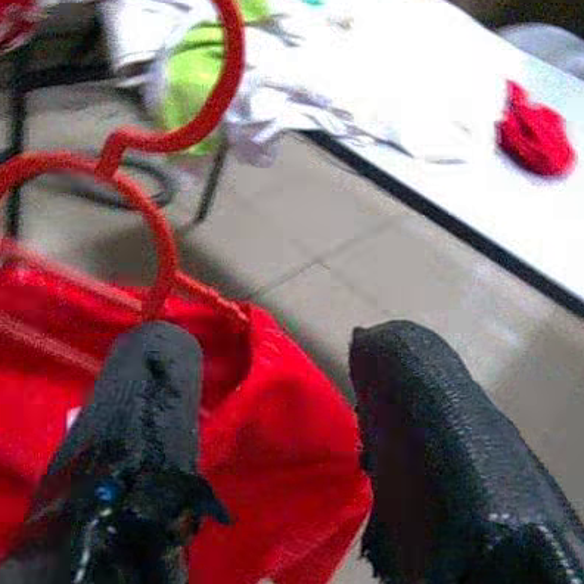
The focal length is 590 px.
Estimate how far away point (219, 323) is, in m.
0.231
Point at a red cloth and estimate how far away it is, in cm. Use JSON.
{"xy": [533, 131], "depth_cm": 65.1}
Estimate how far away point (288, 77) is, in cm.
54.5
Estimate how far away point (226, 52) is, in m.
0.171
